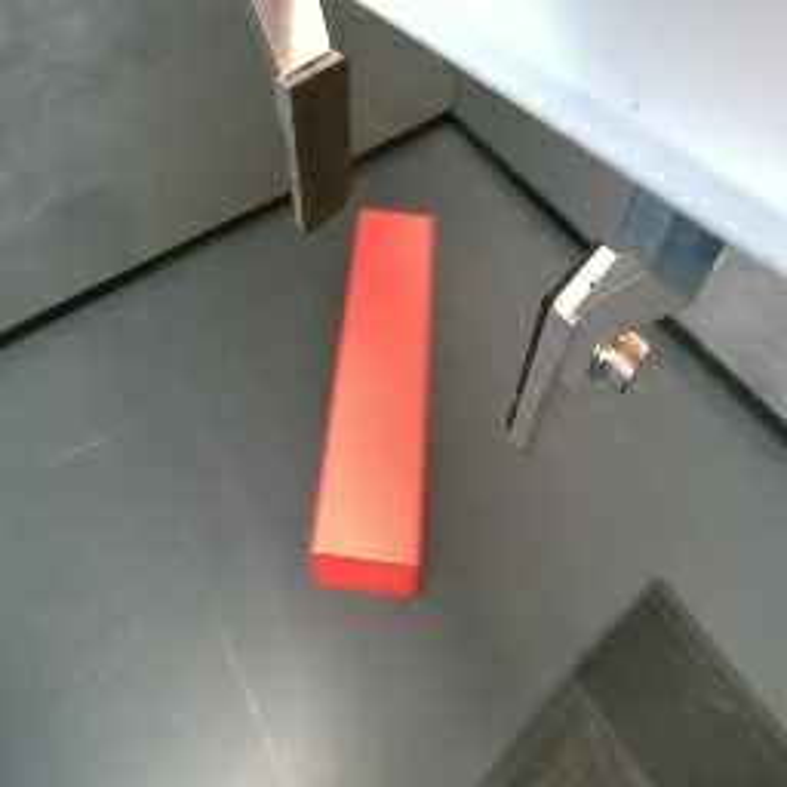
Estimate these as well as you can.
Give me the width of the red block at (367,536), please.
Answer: 39 mm
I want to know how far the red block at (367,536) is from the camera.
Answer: 177 mm
